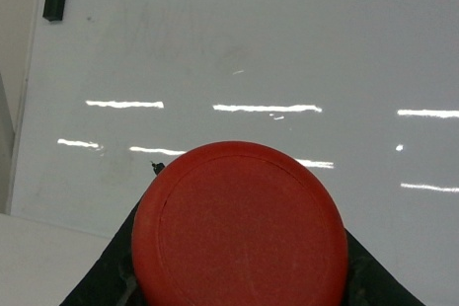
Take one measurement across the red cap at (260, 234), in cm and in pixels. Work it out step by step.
Actual size ≈ 3.8 cm
Endpoints: (132, 234), (344, 234)
Size in pixels = 344 - 132 = 212 px
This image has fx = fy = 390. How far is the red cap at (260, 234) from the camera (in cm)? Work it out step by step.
Depth = focal length * actual size / size in pixels = 390 * 3.8 / 212 = 7.0 cm
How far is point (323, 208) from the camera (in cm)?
7.1
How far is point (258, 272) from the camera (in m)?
0.06
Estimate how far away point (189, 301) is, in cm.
6.2
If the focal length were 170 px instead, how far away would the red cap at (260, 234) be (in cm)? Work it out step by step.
Depth = focal length * actual size / size in pixels = 170 * 3.8 / 212 = 3.0 cm
